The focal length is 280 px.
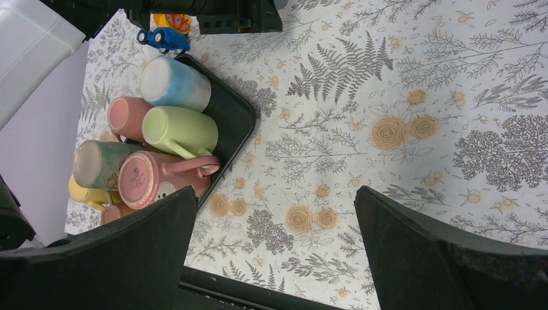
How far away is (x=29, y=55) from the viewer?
0.218 m

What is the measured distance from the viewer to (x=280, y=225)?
419 millimetres

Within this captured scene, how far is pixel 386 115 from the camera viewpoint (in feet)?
1.207

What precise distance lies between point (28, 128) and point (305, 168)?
26.79 inches

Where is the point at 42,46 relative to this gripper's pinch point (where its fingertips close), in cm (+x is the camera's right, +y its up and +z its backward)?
(-18.6, 10.7, -7.1)

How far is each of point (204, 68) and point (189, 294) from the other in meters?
0.395

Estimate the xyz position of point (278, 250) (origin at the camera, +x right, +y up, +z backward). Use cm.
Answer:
(0.2, -13.8, -41.7)

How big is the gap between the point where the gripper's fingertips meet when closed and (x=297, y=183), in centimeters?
26.8

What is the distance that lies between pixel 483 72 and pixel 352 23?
0.594 ft

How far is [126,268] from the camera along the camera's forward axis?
0.265 feet

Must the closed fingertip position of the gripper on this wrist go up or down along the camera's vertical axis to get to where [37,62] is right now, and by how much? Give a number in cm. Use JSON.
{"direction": "up", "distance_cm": 9.6}

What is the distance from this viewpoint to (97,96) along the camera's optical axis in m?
0.673

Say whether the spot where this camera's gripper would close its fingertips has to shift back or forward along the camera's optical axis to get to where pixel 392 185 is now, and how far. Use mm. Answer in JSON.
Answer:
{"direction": "forward", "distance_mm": 206}

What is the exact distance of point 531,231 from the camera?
0.290 meters

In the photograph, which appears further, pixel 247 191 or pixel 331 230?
pixel 247 191

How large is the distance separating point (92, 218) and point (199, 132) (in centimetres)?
39.1

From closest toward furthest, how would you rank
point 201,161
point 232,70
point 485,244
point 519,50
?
point 485,244
point 519,50
point 201,161
point 232,70

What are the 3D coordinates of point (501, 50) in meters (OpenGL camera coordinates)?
(0.259, 0.125, -0.318)

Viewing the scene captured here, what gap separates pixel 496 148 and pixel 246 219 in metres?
0.343

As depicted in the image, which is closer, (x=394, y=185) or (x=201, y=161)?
(x=394, y=185)

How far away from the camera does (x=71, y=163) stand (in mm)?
732

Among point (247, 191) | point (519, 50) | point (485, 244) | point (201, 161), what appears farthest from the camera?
point (247, 191)

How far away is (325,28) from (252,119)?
17.5 cm

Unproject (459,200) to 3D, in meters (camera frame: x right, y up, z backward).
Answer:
(0.212, -0.049, -0.321)

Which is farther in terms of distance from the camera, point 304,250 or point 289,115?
point 289,115

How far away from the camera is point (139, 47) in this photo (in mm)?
620

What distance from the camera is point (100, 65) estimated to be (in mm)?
683
